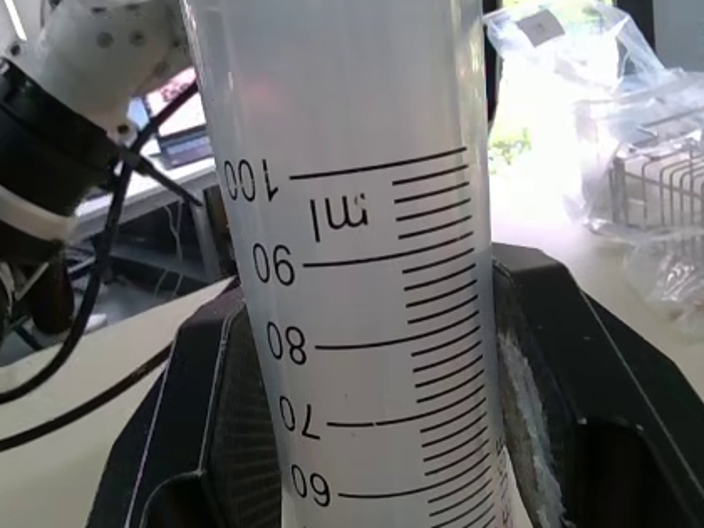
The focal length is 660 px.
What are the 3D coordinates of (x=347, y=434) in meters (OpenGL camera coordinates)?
(-0.001, -0.020, -0.080)

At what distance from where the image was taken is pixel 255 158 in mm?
73

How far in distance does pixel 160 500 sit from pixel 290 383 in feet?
0.080

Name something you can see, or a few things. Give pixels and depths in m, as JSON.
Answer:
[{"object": "barrel", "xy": [372, 262], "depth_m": 0.073}]

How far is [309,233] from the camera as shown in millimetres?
73

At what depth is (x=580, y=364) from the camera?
2.63 inches

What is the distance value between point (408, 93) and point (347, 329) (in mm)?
27

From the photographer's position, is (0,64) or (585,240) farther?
(585,240)

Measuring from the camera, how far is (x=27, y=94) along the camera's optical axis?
0.783 feet

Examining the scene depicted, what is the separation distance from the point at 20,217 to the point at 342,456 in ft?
0.713

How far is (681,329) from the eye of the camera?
0.447 meters

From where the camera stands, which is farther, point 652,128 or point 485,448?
point 652,128

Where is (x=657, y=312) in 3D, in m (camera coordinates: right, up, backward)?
(0.207, -0.033, -0.462)

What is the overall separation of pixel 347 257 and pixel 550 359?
23mm

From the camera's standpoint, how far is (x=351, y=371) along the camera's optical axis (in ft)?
0.251

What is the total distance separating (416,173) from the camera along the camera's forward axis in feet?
0.235

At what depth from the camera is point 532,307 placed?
74 mm

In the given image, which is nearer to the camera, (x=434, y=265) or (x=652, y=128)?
(x=434, y=265)
